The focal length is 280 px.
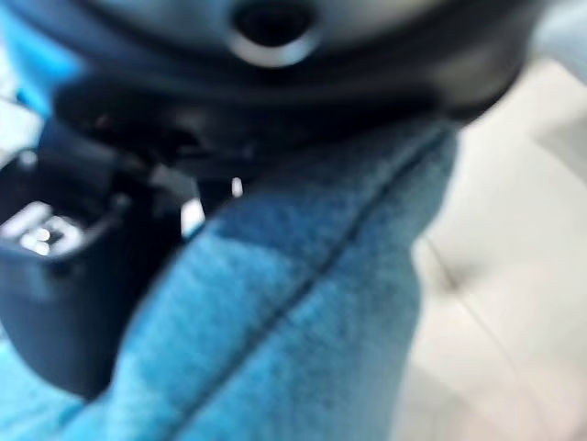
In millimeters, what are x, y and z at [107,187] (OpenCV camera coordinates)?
(-40, -9, 60)

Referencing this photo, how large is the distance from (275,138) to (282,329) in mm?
42

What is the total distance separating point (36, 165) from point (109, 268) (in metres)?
0.030

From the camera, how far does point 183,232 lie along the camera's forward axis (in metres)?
0.076

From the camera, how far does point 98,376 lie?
0.065 meters

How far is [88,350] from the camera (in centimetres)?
6.4

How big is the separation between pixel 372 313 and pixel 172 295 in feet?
0.150

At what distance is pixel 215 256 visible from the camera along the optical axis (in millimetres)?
60

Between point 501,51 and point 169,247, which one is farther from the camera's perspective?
point 169,247

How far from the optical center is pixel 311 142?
6.2cm

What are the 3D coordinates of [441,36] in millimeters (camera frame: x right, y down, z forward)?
(26, -33, 47)

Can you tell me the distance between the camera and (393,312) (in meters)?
0.067

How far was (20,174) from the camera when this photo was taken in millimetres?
63

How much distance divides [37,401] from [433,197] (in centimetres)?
12.2

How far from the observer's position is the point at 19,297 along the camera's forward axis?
6.0 centimetres

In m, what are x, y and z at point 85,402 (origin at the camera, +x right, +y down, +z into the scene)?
(-0.052, 0.044, 0.069)

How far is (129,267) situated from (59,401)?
4.6cm

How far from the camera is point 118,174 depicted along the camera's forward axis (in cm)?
6.0

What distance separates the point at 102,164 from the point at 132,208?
1.1 centimetres
